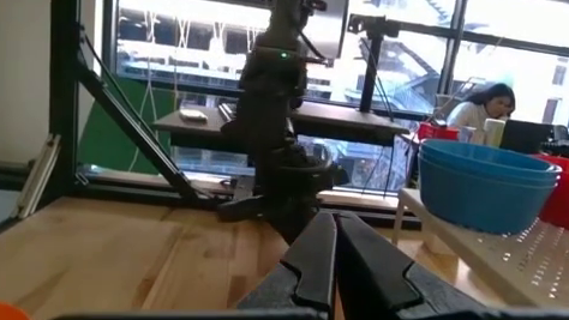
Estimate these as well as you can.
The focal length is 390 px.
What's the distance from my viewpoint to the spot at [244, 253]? about 1.9 feet
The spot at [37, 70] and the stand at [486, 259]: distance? about 10.1 feet
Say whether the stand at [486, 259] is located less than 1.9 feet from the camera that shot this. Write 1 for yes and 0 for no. 1
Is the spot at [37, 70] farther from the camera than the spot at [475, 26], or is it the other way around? the spot at [475, 26]
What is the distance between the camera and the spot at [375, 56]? about 5.3 feet
